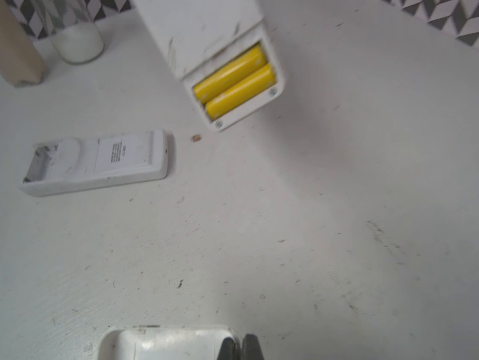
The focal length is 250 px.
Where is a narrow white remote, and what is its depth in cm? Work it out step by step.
Location: (70, 165)
Opposite edges: (27, 171), (167, 150)
Size in pixels = sqrt((167 - 27)^2 + (171 - 150)^2) = 142 px
Physical size ≈ 13.7 cm
Distance from the camera = focal length * physical size / size in pixels = 250 * 13.7 / 142 = 24.1 cm
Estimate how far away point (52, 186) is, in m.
0.239
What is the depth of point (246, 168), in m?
0.248
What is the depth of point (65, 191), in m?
0.248
